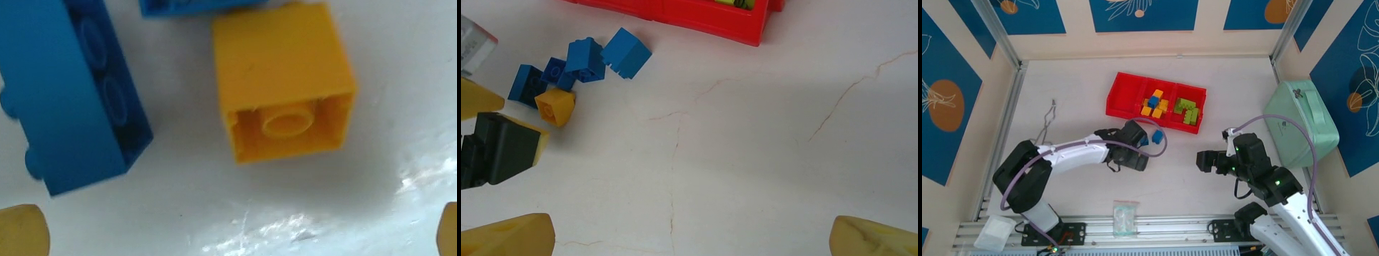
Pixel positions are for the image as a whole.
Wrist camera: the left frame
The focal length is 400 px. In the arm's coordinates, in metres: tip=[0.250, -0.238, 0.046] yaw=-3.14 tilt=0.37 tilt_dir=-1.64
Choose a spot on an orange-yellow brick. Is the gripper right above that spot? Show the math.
Orange-yellow brick: pixel (284, 81)
Going straight down, the gripper lands at: (238, 182)
Error right in the image ≈ 0.010 m
Error up in the image ≈ 0.034 m
Image right, in the arm's axes = (cos(yaw), sin(yaw)) = (cos(-3.14), sin(-3.14)) = (-1.000, -0.002)
Image up, in the arm's axes = (-sin(yaw), cos(yaw)) = (0.002, -1.000)
Move = error right × image right + error up × image up = 0.010 × (-1.000, -0.002) + 0.034 × (0.002, -1.000) = (-0.010, -0.034) m
New position = tip + move = (0.250, -0.238) + (-0.010, -0.034) = (0.240, -0.272) m
Distance to move = √((-0.010)² + (-0.034)²) = 0.035 m
Lined up (within 0.02 m)? 0.035 ≥ 0.02, so no
